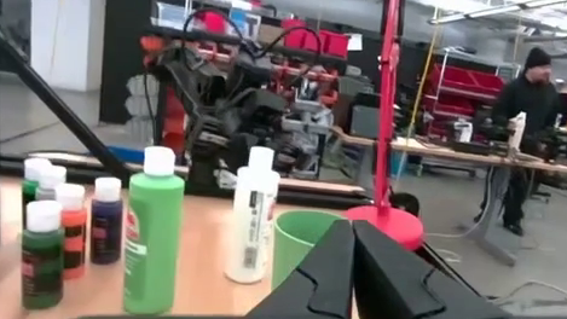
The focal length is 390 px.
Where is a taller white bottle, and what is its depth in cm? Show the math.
Pixel: (249, 247)
Endpoints: (244, 283), (262, 148)
Apparent span = √((262 - 244)² + (283 - 148)²) = 136 px
Physical span ≈ 16.4 cm
Depth = focal length × physical span / apparent span = 390 × 16.4 / 136 = 47.0 cm
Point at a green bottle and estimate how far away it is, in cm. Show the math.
Pixel: (157, 186)
Endpoints: (126, 228), (179, 232)
Apparent span = √((179 - 126)² + (232 - 228)²) = 53 px
Physical span ≈ 4.8 cm
Depth = focal length × physical span / apparent span = 390 × 4.8 / 53 = 35.3 cm
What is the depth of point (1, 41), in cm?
60.0
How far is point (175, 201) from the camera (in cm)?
37.2
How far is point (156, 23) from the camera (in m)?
2.507
